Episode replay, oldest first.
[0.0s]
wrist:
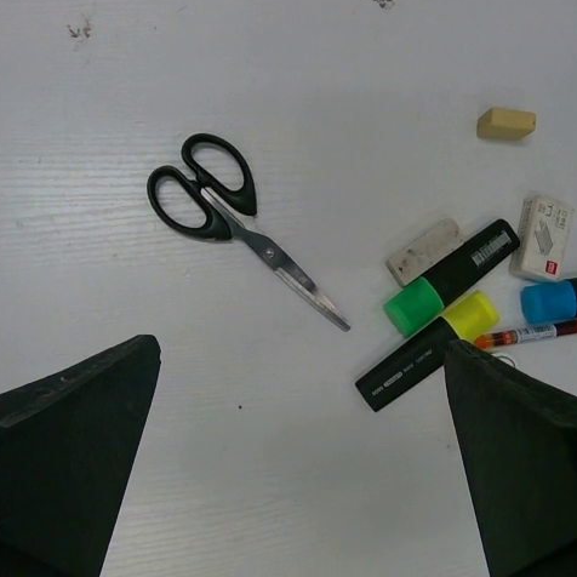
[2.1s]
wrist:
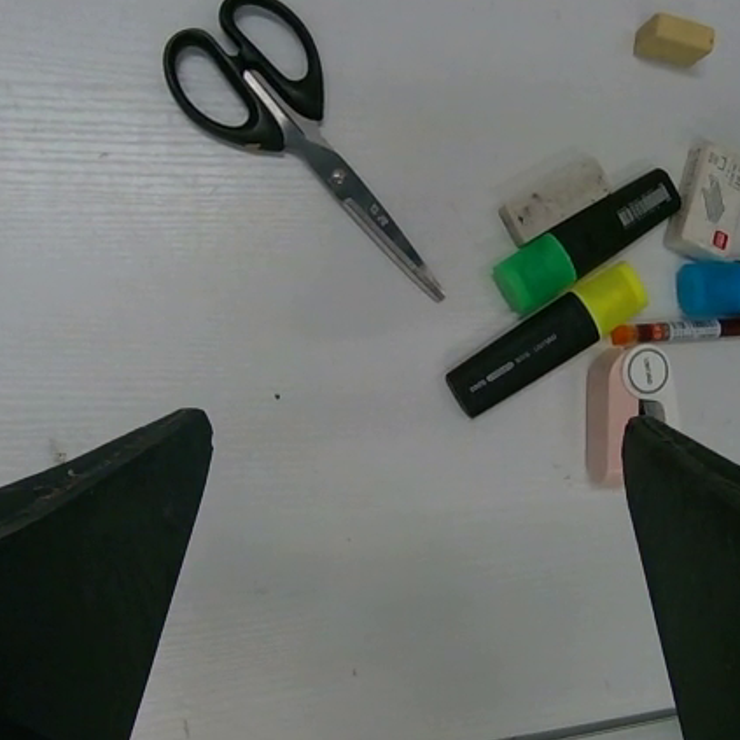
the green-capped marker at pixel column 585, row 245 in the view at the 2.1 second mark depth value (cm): 32.0
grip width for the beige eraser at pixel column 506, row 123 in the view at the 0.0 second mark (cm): 2.3
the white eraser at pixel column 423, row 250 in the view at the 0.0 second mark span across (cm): 2.1
